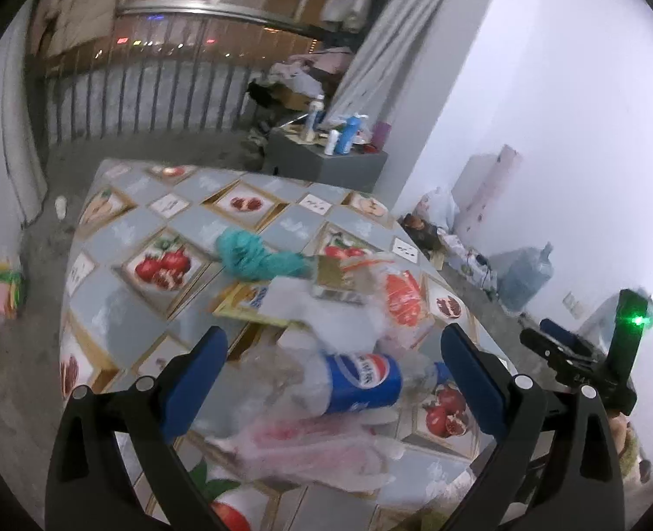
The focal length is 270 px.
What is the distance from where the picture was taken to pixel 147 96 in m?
1.402

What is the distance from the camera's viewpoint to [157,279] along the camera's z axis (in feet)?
0.964

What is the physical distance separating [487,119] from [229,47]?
6.471ft

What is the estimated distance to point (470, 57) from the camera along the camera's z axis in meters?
0.902

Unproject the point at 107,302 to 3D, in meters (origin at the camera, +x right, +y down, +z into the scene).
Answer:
(-0.262, 0.047, 0.239)

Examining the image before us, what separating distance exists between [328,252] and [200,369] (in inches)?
14.60

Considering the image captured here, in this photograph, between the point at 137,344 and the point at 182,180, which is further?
the point at 182,180

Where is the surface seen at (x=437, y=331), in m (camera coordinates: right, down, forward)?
(0.175, 0.106, 0.389)

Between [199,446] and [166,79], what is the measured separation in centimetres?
227.4

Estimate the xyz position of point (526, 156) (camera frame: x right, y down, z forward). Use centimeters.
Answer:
(124.1, -66.7, 121.4)

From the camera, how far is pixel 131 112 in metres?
1.407

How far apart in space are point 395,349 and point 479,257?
145.9cm

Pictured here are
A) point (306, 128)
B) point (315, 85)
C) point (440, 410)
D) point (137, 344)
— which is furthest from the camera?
point (315, 85)

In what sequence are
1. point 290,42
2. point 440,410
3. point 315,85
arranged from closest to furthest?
point 440,410, point 315,85, point 290,42

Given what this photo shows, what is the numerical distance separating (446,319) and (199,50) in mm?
2282

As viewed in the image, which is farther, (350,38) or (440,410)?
(350,38)

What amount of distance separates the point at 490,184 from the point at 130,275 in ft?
5.649

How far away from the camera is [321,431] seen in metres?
0.212

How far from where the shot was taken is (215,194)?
18.31 inches

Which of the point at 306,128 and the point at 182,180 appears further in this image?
the point at 306,128

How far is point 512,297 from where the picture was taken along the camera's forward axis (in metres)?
1.322

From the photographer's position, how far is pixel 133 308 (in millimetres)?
252

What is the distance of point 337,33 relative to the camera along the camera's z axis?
4.973 feet
